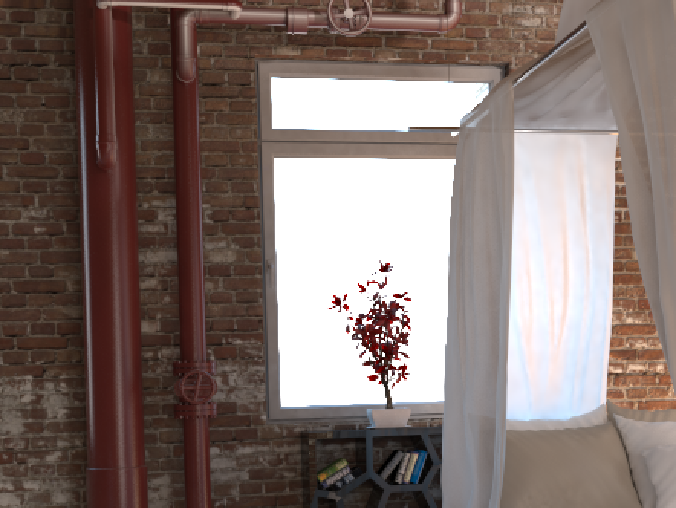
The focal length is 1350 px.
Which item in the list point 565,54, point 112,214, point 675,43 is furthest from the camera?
point 112,214

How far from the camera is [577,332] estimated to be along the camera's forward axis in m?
5.56

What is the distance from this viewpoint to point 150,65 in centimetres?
672

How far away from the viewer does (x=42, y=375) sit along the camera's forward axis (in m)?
6.49

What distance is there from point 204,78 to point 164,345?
1.30 m

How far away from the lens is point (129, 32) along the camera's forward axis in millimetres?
6484

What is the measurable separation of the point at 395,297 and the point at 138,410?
4.39ft

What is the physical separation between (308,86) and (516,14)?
44.6 inches

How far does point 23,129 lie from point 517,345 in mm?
2617

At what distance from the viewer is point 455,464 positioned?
17.7ft

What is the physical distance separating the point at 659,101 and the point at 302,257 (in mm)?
3485

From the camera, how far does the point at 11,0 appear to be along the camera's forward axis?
6.66 metres

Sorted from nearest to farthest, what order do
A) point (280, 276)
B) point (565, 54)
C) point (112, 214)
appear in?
point (565, 54), point (112, 214), point (280, 276)

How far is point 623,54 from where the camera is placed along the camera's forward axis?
3.78 metres

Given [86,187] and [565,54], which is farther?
[86,187]

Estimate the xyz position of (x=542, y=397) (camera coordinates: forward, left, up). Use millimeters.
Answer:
(5507, -843, -588)

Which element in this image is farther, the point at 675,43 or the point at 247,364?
the point at 247,364

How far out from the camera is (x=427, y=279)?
272 inches

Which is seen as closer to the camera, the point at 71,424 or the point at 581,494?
the point at 581,494

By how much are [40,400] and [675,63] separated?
3.97m

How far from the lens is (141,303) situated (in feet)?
21.6

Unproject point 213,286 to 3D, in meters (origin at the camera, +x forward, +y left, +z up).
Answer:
(6.65, 0.60, -0.16)

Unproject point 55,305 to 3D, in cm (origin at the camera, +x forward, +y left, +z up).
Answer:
(654, 132, -25)
